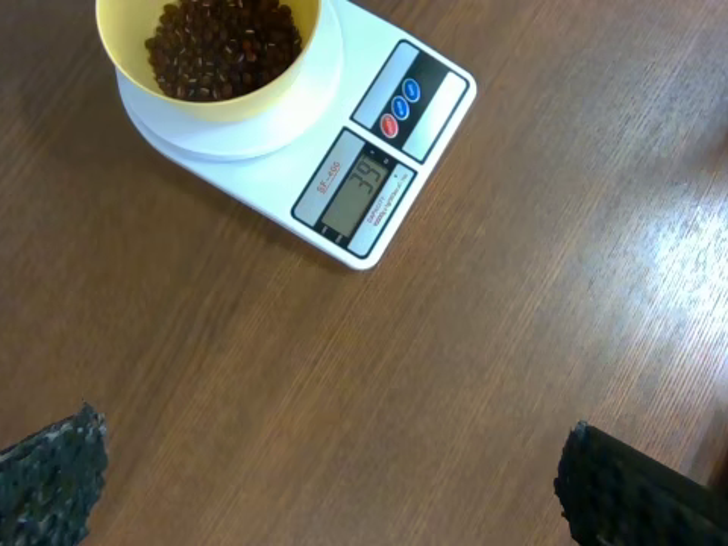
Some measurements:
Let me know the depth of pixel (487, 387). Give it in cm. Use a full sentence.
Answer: Pixel (487, 387) sits 31.5 centimeters from the camera.
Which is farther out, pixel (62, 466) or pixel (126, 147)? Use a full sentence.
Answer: Of pixel (62, 466) and pixel (126, 147), the more distant from the viewpoint is pixel (126, 147).
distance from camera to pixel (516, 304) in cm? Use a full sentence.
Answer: The estimated depth of pixel (516, 304) from the camera is 32.5 centimeters.
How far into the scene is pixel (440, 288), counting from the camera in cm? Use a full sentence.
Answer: Pixel (440, 288) appears at a camera distance of 32.4 centimeters.
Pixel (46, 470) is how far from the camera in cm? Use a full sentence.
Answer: From the lens, pixel (46, 470) is about 7.4 centimeters away.
